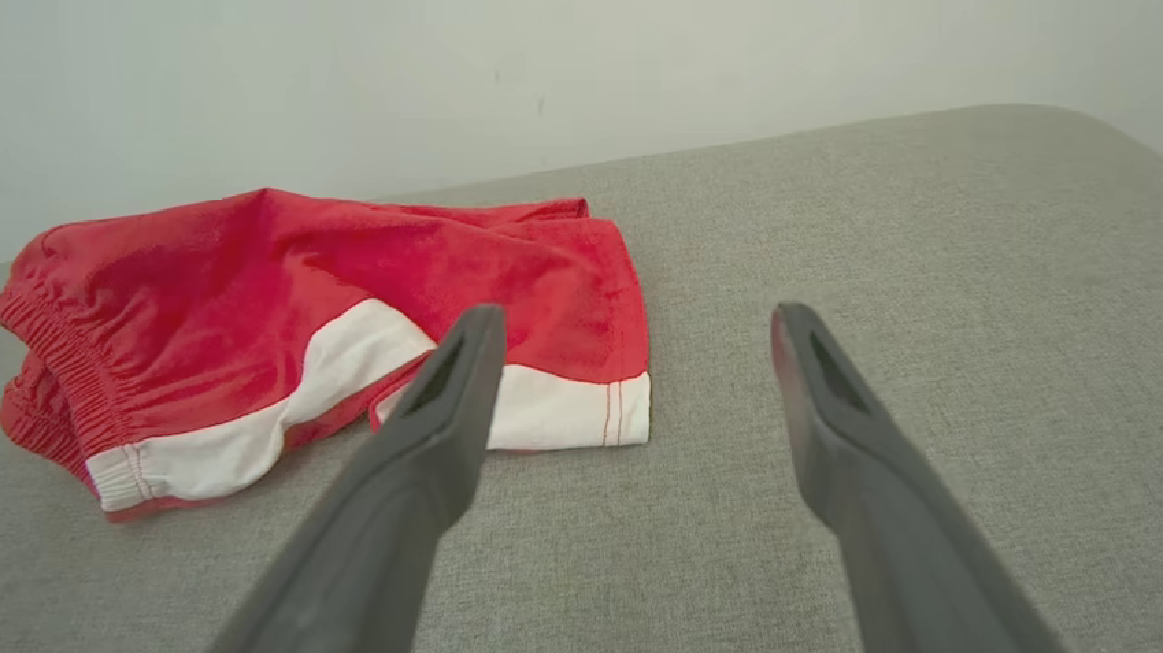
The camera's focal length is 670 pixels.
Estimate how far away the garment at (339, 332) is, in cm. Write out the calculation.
Real span ≈ 26.5 cm
Edges: (11, 382), (641, 288)
Span in the image = √((641 - 11)² + (382 - 288)²) = 637 px
Depth = focal length · real span / span in the image = 670 · 26.5 / 637 = 27.9 cm
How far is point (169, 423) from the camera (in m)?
0.255
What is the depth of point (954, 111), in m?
0.507
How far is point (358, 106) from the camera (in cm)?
61.7
